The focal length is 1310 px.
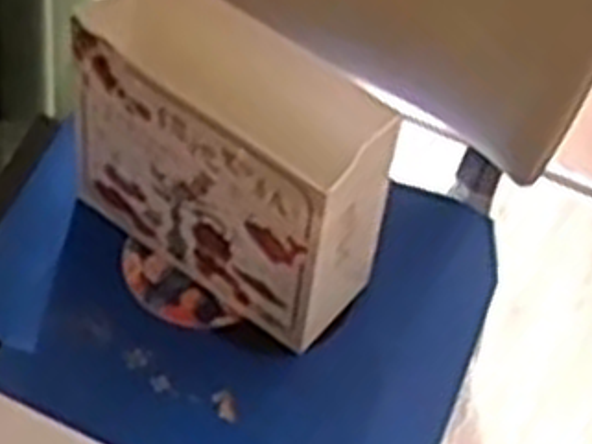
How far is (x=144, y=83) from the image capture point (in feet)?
3.308

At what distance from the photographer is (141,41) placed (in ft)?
3.460

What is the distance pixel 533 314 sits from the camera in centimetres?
164.5

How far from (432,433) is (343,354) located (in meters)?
0.099

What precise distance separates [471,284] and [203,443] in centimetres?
28.6

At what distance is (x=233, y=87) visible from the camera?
1.039 meters

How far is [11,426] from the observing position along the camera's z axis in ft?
2.460

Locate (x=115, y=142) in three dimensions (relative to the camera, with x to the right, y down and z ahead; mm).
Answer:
(-150, -65, 1082)

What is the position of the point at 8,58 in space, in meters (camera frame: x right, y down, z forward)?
(-0.342, -0.194, 1.552)

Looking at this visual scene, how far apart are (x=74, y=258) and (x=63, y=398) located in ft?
0.472

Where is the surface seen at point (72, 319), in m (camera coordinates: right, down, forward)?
(-0.190, 0.083, 1.098)

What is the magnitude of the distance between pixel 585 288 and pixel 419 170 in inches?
15.86

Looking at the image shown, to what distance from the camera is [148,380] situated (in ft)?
3.499

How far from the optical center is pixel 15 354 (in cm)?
107.6

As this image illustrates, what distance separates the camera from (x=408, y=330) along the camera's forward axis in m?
1.133

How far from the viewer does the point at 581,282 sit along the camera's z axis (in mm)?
1702
